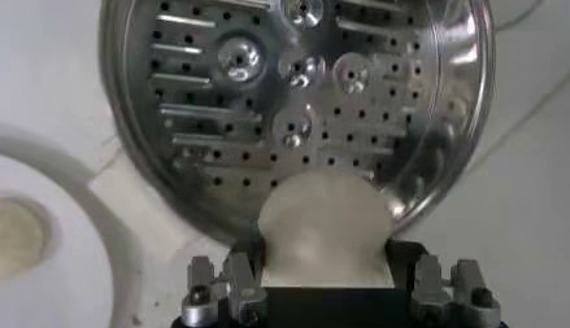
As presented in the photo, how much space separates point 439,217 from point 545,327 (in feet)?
0.90

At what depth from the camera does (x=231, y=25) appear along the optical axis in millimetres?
351

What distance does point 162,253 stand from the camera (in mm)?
315

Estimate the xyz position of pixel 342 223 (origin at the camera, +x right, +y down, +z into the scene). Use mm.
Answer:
(30, 31, 226)

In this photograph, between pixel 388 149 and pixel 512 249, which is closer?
pixel 388 149

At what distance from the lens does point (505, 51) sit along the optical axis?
582 millimetres

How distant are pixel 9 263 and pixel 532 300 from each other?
0.70 m

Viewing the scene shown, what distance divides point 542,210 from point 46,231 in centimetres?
65.9

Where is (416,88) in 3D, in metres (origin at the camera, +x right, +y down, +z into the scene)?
(0.123, -0.071, 0.395)

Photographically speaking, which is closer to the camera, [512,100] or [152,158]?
[152,158]

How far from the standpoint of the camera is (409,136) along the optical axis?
1.310 ft

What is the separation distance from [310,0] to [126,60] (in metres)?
0.16

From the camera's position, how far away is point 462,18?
0.35 metres

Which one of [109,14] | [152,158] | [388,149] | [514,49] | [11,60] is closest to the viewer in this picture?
[109,14]

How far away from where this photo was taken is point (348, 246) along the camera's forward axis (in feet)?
0.74

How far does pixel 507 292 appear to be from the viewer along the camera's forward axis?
630mm

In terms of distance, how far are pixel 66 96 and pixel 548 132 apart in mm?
640

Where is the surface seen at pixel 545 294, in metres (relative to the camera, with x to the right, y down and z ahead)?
(0.405, 0.203, 0.650)

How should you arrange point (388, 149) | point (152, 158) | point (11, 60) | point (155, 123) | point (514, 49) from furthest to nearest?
point (514, 49) → point (11, 60) → point (388, 149) → point (155, 123) → point (152, 158)

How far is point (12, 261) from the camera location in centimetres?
46.3

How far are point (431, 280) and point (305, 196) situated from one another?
0.09 m

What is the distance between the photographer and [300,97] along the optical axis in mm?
374

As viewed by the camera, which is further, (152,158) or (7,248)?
(7,248)
